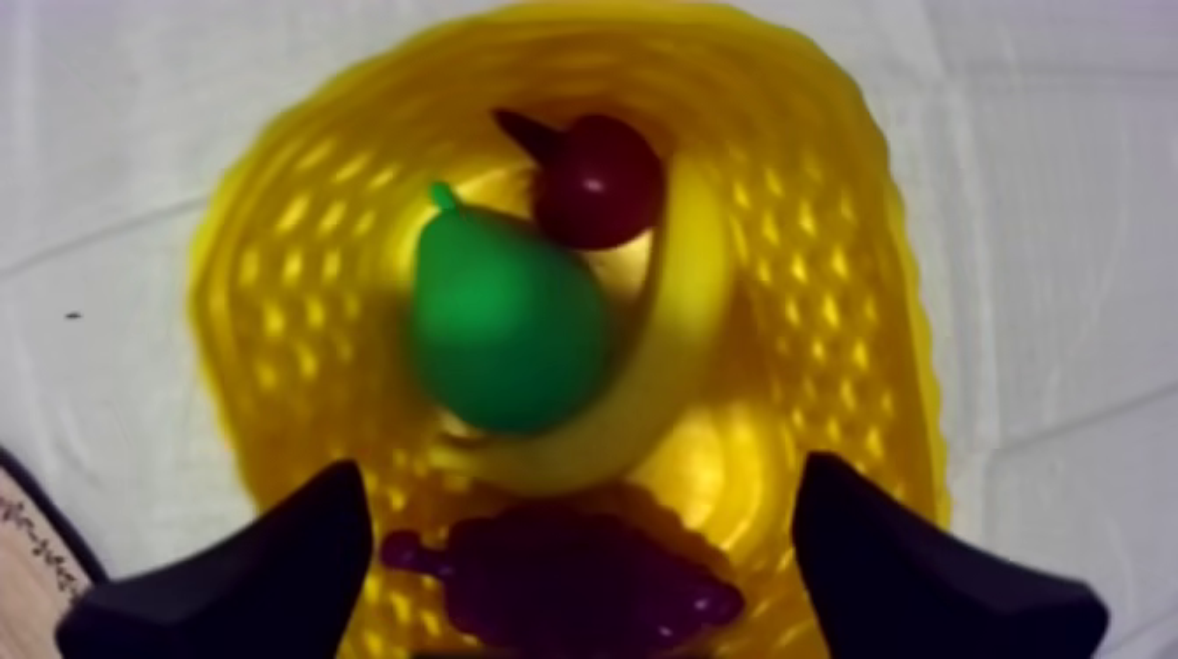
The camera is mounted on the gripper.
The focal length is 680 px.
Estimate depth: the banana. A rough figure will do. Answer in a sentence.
The depth of the banana is 23 centimeters.
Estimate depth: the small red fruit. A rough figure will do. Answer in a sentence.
The depth of the small red fruit is 21 centimeters.
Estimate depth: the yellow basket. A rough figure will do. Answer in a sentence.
The depth of the yellow basket is 17 centimeters.
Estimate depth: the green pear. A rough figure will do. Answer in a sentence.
The depth of the green pear is 20 centimeters.
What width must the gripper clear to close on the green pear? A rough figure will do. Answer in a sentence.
The green pear is roughly 7 centimeters across.
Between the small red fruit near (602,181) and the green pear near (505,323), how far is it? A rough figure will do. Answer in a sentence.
Measured point to point, the green pear and the small red fruit are 5 centimeters apart.
